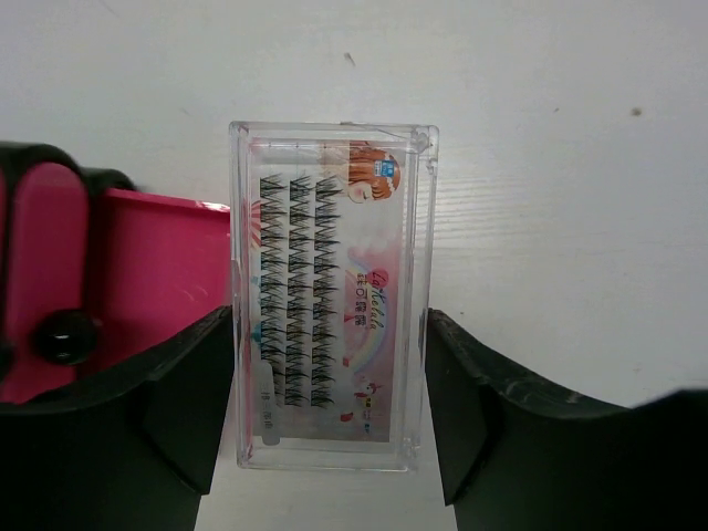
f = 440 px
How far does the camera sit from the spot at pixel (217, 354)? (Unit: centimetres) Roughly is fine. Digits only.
12
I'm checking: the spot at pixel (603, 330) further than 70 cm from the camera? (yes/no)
no
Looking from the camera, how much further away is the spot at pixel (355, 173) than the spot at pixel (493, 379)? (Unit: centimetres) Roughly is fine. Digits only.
5
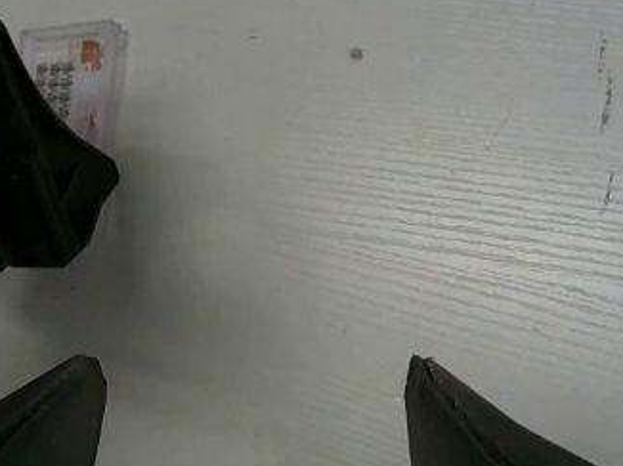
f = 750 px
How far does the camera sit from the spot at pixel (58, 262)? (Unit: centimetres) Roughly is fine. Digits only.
31
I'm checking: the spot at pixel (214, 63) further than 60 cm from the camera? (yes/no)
no
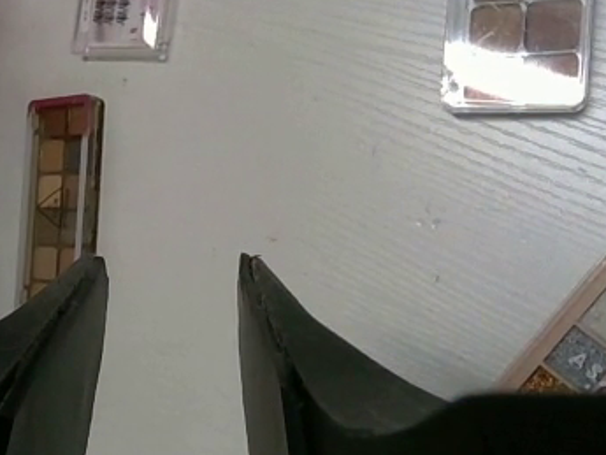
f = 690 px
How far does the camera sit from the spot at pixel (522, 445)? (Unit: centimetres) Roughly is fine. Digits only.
3
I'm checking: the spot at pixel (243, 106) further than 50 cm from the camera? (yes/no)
no
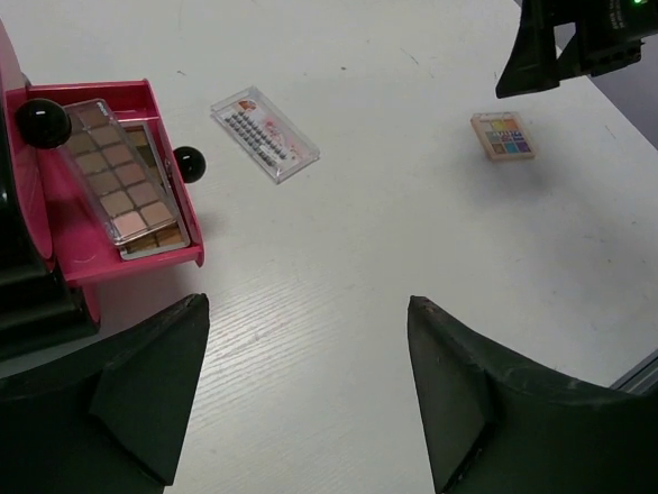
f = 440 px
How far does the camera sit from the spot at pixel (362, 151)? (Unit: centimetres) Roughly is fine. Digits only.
52
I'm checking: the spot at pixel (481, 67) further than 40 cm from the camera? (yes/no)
yes
